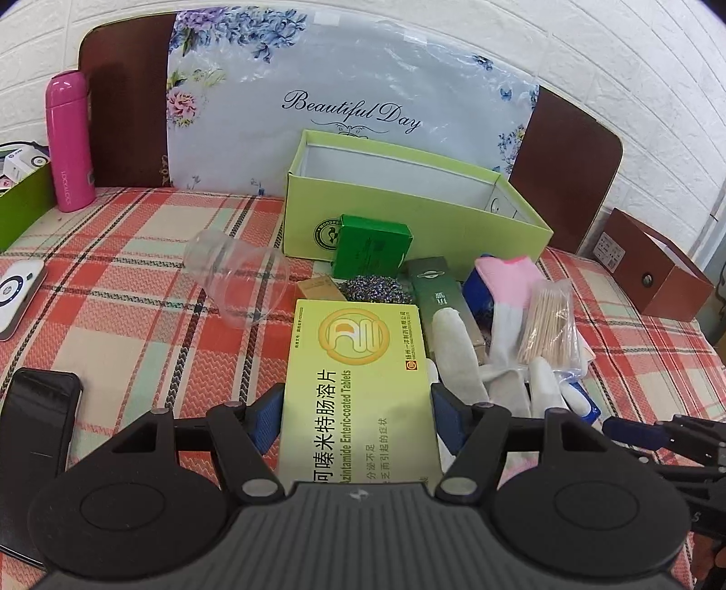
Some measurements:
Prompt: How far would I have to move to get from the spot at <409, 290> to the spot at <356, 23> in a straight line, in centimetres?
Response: 32.0 cm.

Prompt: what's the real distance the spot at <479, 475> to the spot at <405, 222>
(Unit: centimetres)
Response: 26.7 cm.

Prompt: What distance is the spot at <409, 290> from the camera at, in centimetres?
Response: 27.8 cm.

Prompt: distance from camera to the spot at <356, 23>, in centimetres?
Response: 29.0 cm.

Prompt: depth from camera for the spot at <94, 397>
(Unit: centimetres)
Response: 17.6 cm.

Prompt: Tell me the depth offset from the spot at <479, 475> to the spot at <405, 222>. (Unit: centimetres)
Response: 24.0 cm.

